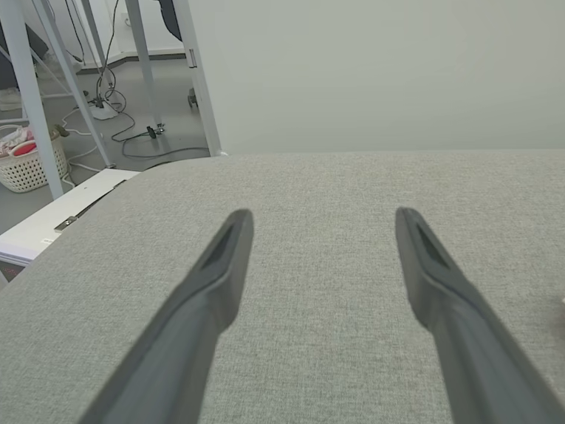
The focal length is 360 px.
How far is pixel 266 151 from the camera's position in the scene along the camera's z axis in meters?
0.775

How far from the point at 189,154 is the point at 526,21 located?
119.6cm

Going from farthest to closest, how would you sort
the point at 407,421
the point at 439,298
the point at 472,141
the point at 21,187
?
the point at 21,187, the point at 472,141, the point at 407,421, the point at 439,298

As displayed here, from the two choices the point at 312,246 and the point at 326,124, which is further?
the point at 326,124

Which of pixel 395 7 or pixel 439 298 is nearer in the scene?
pixel 439 298

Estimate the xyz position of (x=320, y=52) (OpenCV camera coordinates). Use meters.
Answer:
(0.069, -0.286, 0.624)

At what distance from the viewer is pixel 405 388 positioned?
0.206 m

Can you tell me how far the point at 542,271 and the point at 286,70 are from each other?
1.786 feet

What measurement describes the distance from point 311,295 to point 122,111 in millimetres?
2053

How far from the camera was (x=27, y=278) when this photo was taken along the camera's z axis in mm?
360

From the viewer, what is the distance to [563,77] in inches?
21.48

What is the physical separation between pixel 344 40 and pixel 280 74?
0.133 m

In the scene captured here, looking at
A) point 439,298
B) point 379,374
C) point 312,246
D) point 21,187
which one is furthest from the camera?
point 21,187

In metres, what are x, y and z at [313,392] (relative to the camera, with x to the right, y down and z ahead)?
(0.019, 0.106, 0.214)

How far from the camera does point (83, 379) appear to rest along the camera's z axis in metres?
0.246

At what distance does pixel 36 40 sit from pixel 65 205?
1.877 m

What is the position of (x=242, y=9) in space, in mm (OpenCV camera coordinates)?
(-68, -354, 617)

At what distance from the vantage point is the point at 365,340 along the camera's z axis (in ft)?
0.763

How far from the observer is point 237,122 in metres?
0.752

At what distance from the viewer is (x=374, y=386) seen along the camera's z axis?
0.688 feet

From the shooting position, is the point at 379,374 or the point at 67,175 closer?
the point at 379,374

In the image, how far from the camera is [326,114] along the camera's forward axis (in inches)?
27.18

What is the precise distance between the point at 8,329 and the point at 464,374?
34.7 centimetres
